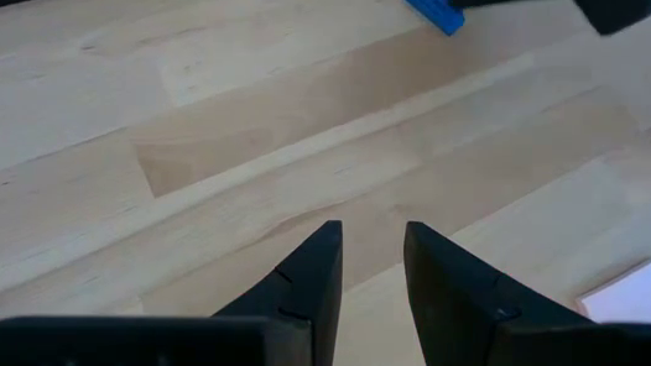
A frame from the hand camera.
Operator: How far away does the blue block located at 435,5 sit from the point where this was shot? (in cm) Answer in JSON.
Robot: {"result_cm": 28.7}
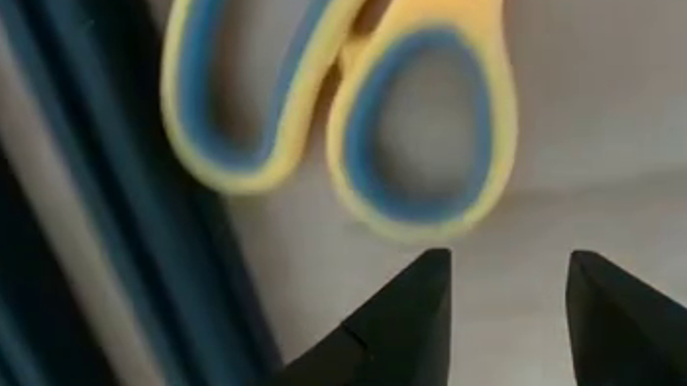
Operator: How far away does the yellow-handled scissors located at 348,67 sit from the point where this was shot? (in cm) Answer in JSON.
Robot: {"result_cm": 12.9}
